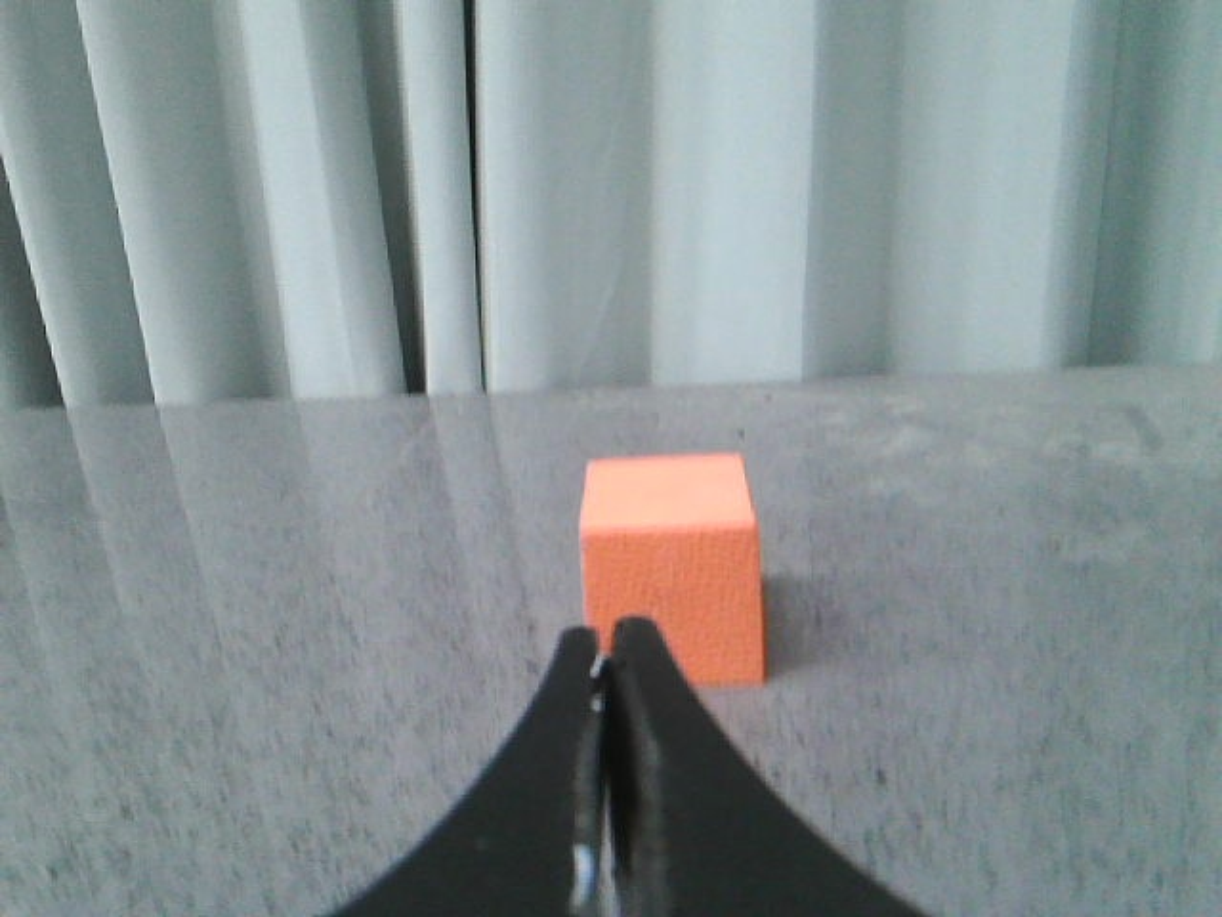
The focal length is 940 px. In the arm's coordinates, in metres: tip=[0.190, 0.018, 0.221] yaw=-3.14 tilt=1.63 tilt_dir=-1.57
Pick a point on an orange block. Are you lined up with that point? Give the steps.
Orange block: at (669, 520)
Going straight down, the gripper lands: below the picture
Offset right in the picture ~ 0.012 m
Offset up in the picture ~ 0.185 m
Picture right, in the arm's axes = (cos(yaw), sin(yaw)) = (cos(-3.14), sin(-3.14)) = (-1.000, -0.002)
Picture up, in the arm's axes = (-sin(yaw), cos(yaw)) = (0.002, -1.000)
Move = offset right * picture right + offset up * picture up = 0.012 * (-1.000, -0.002) + 0.185 * (0.002, -1.000) = (-0.012, -0.185) m
Target = tip + move = (0.190, 0.018) + (-0.012, -0.185) = (0.178, -0.167) m
Distance to move = sqrt((-0.012)**2 + (-0.185)**2) = 0.185 m
Lined up (within 0.02 m)? 0.185 >= 0.02, so no
